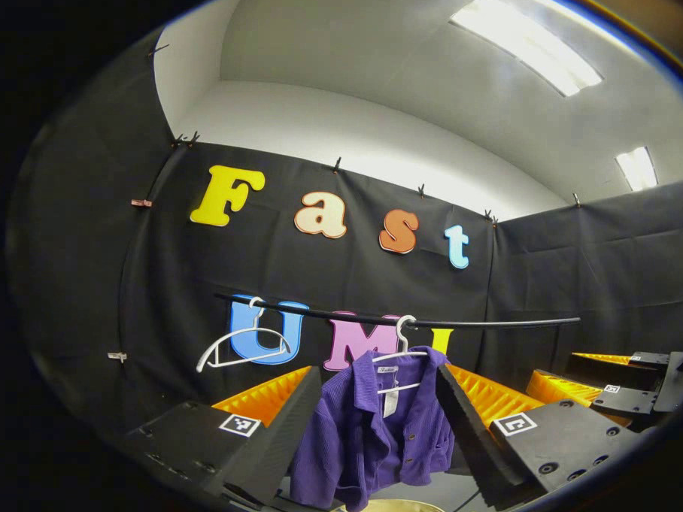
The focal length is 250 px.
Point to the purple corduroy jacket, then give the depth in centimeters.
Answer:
(375,427), 31.5 centimeters

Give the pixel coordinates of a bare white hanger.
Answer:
[239, 347]

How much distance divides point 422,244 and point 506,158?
2.275m

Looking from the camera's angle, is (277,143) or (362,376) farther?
(277,143)

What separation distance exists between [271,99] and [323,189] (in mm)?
1684

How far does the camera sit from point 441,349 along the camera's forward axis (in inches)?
39.23

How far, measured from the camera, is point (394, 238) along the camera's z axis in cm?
111.2

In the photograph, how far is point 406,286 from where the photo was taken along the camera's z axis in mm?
1044

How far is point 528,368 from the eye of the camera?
0.756 m

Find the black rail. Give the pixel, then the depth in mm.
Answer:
(484, 325), 396 mm

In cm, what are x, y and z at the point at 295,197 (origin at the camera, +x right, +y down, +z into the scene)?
(-21.3, -30.1, 105.6)

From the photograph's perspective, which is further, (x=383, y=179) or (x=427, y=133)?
(x=427, y=133)

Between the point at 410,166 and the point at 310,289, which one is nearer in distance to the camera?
the point at 310,289

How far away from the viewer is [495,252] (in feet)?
4.084

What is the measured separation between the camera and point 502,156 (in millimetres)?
2190

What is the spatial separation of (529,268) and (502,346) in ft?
1.612

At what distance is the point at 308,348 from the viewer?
87.6cm

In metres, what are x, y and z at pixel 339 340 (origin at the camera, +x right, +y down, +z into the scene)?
(-0.016, 0.386, 0.911)

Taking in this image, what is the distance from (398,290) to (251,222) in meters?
0.718

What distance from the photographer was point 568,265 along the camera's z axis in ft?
2.394
